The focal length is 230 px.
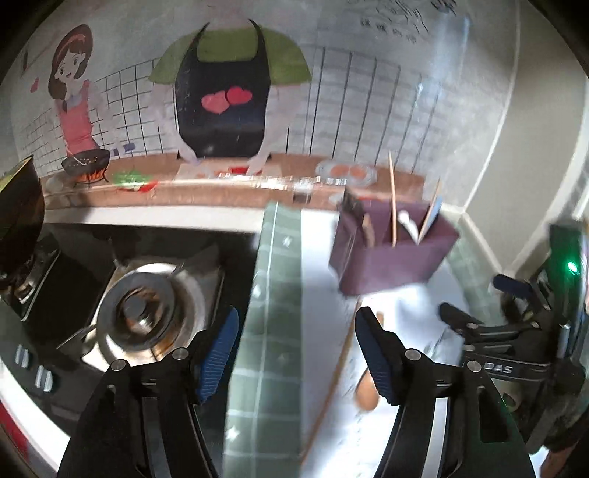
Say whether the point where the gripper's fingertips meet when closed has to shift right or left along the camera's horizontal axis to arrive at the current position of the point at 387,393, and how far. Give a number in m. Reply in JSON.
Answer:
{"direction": "right", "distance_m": 0.033}

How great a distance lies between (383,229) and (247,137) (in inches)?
10.50

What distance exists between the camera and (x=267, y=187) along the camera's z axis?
16.10 inches

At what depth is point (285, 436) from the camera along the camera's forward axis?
0.176 metres

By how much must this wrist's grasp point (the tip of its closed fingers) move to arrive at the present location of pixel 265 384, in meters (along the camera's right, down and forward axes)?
(-0.032, 0.111, 0.079)

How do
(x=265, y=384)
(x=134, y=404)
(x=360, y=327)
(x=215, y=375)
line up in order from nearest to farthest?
(x=134, y=404)
(x=215, y=375)
(x=360, y=327)
(x=265, y=384)

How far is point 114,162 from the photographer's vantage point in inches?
13.88

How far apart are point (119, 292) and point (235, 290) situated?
0.555 ft

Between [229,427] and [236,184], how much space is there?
385 mm

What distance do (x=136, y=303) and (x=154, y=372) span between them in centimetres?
22.8

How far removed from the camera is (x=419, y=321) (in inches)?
11.53

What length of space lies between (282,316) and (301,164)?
26.1 cm

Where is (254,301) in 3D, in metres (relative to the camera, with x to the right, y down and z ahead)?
(-0.054, 0.069, 0.286)

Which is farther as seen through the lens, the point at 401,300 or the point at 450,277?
the point at 450,277

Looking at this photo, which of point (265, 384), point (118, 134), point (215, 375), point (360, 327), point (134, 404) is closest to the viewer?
point (134, 404)

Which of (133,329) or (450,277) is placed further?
(450,277)

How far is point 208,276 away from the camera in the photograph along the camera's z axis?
0.991ft

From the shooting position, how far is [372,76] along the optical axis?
0.263 m

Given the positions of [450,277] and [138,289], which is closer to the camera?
[138,289]

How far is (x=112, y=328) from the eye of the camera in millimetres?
204

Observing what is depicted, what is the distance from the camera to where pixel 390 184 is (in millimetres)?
404

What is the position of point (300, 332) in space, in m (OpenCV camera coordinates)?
(0.006, 0.106, 0.270)

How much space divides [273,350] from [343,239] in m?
0.163

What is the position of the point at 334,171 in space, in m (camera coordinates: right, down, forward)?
(0.071, -0.140, 0.394)

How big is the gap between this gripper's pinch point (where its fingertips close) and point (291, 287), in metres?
0.182

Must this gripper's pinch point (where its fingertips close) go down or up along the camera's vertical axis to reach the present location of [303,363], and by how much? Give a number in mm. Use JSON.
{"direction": "down", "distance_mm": 101}

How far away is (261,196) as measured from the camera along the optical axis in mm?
421
